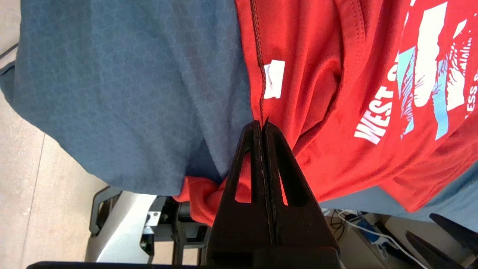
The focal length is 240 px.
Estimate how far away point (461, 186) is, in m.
0.45
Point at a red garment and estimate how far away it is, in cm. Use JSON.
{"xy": [371, 111], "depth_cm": 22.0}
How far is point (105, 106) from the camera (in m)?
0.17
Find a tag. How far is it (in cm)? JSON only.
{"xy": [273, 68], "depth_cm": 16.6}
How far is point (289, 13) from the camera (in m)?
0.15
